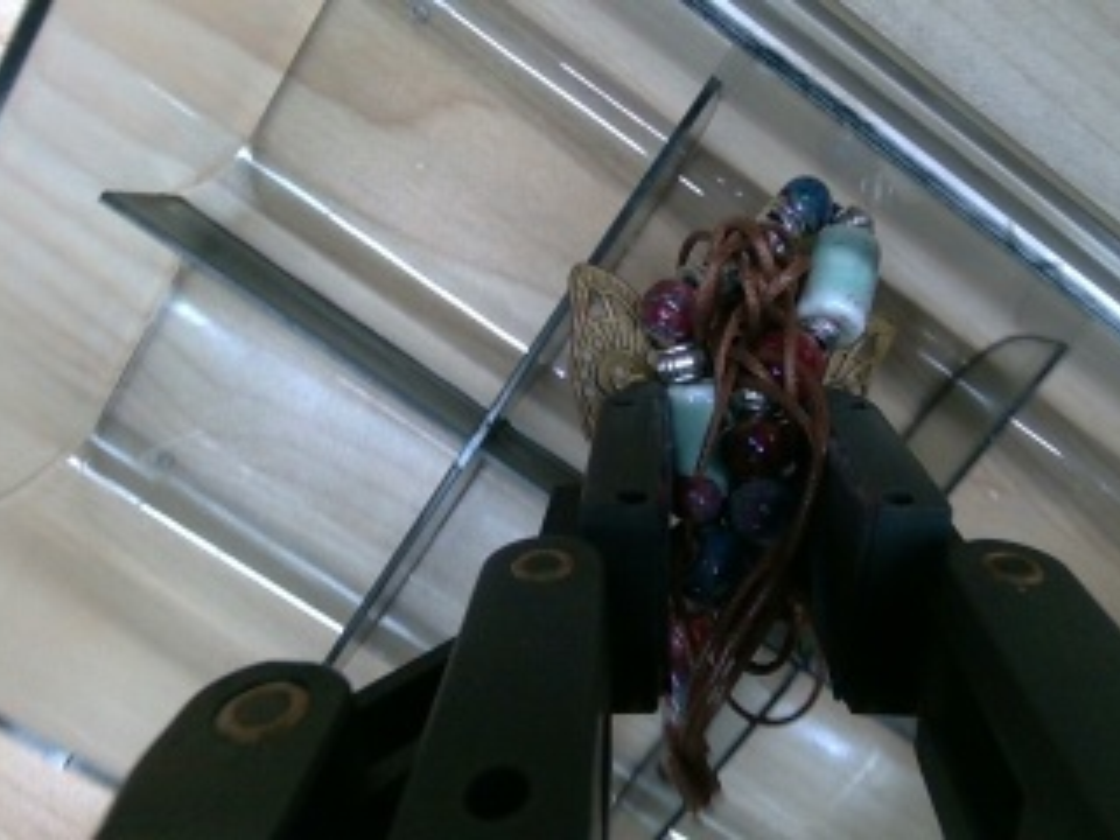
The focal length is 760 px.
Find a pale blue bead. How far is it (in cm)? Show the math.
Position in the image: (845, 257)
Edges: (830, 324), (856, 229)
Size in the image = √((856 − 830)² + (324 − 229)²) = 98 px
True size ≈ 1.2 cm
Distance from the camera = focal length × true size / size in the image = 760 × 1.2 / 98 = 9.3 cm
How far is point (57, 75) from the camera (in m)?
0.124
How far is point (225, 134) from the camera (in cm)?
12.5
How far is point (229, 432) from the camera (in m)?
0.135
